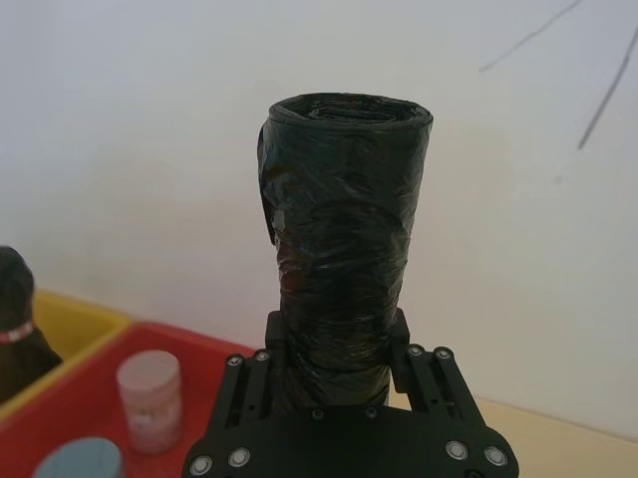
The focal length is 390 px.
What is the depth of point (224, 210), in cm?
35.6
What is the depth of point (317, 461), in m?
0.097
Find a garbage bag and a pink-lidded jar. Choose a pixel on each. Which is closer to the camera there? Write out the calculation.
Garbage bag: pixel (342, 156), depth ≈ 9.7 cm
Pink-lidded jar: pixel (150, 380), depth ≈ 32.6 cm
Depths: 9.7 < 32.6
Answer: garbage bag
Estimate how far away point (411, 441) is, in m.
0.103
